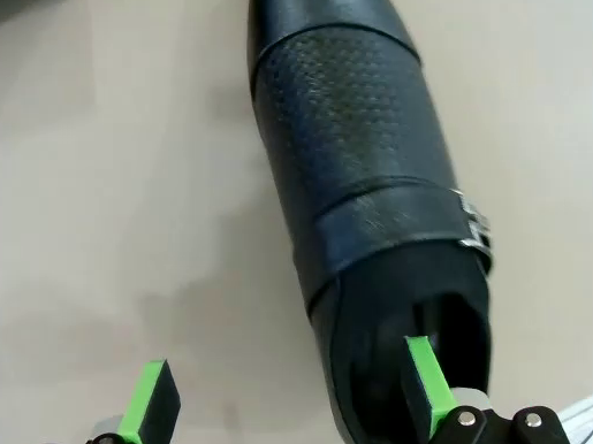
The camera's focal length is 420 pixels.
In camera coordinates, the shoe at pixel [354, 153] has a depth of 144 millimetres.
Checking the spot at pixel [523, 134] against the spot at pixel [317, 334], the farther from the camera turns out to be the spot at pixel [523, 134].
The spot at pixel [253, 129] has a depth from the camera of 205 millimetres.
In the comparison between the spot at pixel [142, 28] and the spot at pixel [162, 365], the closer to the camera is the spot at pixel [162, 365].
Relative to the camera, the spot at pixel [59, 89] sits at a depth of 187 millimetres.
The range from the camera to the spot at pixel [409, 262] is 128 millimetres.
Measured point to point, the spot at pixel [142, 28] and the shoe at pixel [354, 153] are 131 millimetres apart.
